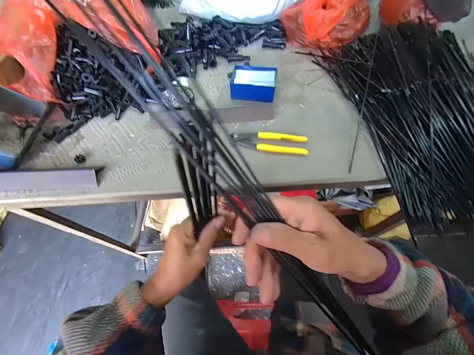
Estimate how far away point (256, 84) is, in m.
0.513
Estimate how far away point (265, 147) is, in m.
0.442
